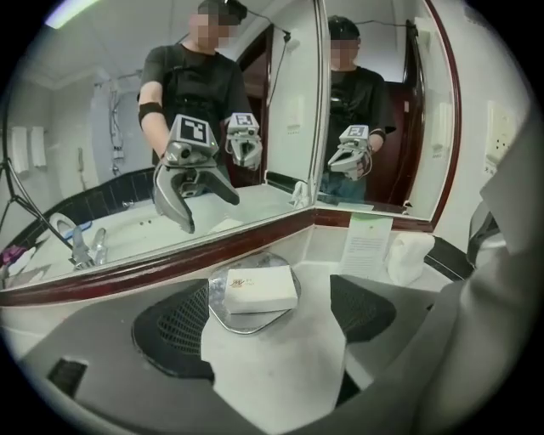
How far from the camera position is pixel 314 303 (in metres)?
0.19

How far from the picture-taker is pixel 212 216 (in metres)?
0.47

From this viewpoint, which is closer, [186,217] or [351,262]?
[186,217]

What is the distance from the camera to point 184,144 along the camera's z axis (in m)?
0.18

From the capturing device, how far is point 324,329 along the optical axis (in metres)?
0.15

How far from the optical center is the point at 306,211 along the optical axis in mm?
211

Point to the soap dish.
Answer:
(223, 316)

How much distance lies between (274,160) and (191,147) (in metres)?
0.57

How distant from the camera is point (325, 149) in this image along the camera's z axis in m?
0.18

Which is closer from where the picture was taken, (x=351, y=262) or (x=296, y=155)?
(x=351, y=262)

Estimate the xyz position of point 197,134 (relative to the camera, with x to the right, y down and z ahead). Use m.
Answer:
(-0.135, -0.155, 0.203)

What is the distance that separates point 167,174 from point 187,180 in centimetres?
4.4

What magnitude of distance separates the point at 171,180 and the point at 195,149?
0.08m

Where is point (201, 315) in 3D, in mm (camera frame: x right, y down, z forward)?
(-42, 62, 62)

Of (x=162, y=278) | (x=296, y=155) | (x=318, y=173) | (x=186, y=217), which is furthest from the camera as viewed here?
(x=296, y=155)

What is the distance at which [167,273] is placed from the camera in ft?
0.37

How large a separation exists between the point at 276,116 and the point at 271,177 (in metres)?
0.34

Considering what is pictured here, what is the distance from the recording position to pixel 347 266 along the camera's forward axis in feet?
0.68
